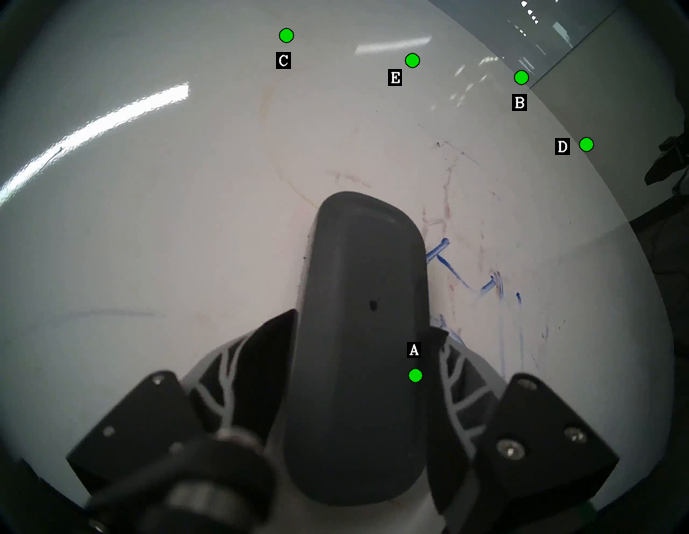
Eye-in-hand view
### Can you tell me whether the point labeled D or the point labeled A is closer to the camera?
the point labeled A

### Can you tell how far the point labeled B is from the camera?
1367 mm

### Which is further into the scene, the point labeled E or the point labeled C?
the point labeled E

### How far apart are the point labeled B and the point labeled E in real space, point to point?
1809 mm

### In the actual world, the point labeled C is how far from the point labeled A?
264 mm

